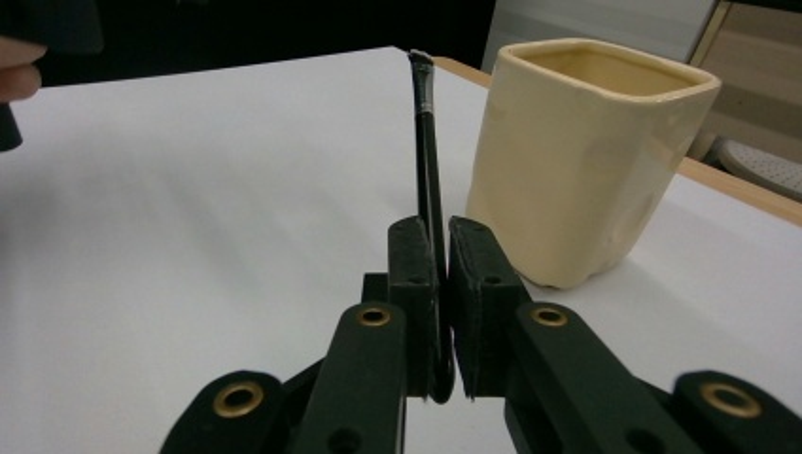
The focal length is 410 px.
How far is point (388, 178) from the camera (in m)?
0.307
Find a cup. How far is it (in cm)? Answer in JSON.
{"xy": [596, 108], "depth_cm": 15.8}
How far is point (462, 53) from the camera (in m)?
1.339
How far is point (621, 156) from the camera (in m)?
0.167
